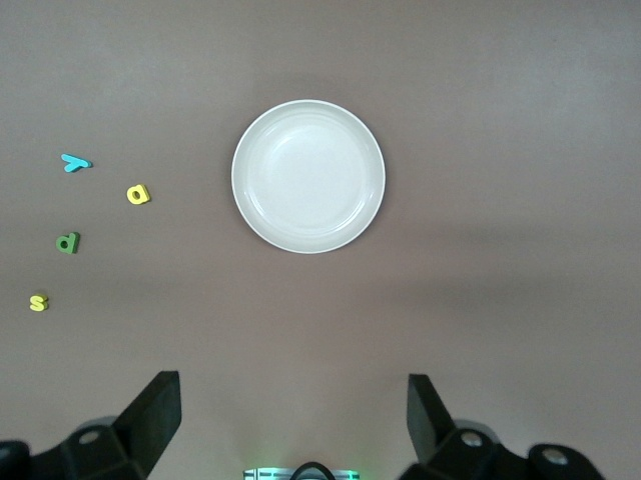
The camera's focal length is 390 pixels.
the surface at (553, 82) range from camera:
19.3 inches
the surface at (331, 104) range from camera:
18.7 inches
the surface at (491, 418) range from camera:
24.3 inches
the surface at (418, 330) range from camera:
22.8 inches
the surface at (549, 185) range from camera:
20.6 inches
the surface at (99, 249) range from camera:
21.6 inches
